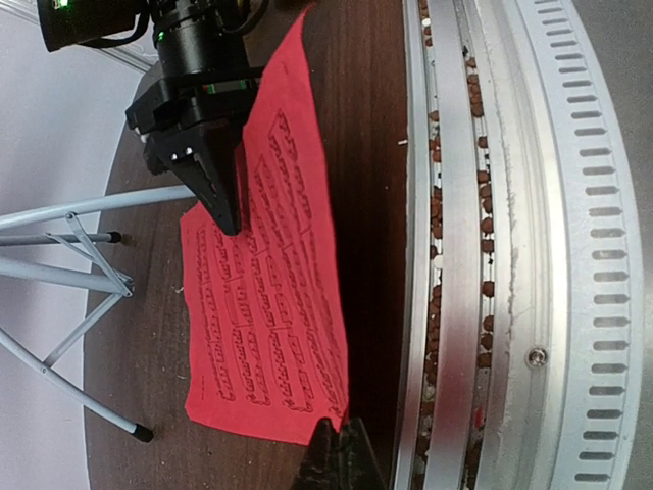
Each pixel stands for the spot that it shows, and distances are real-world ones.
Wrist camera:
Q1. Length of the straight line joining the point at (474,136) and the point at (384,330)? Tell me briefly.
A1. I'd say 0.130 metres.

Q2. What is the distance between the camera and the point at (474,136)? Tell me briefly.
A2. Close to 0.188 metres.

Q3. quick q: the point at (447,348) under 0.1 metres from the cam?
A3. No.

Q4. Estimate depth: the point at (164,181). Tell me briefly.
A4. It's roughly 0.430 metres from the lens.

